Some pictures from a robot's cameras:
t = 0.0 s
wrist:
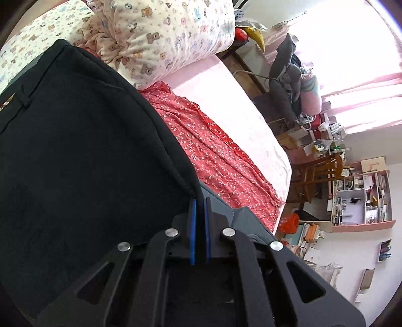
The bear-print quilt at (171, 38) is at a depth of 34.0cm.
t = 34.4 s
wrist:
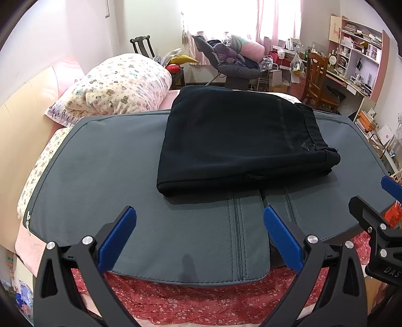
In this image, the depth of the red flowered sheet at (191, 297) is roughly 30.8cm.
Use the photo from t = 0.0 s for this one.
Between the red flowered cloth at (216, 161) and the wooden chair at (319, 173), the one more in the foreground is the red flowered cloth.
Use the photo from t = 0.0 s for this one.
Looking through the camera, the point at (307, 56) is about 115.2cm away.
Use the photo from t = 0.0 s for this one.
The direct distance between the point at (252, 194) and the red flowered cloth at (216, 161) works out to 29.3cm.
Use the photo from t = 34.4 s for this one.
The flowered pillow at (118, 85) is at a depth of 59.6cm.
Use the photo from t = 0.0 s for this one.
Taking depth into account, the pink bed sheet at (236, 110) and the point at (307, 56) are 151.2cm apart.
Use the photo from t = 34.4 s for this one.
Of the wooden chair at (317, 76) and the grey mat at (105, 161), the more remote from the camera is the wooden chair.
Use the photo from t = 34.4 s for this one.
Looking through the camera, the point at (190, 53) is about 179.0cm away.
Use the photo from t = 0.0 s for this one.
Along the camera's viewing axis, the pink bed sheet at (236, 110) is 80.3cm out.
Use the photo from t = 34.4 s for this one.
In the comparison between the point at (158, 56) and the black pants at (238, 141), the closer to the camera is the black pants at (238, 141).
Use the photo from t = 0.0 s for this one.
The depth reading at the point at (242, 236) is 6.9cm.
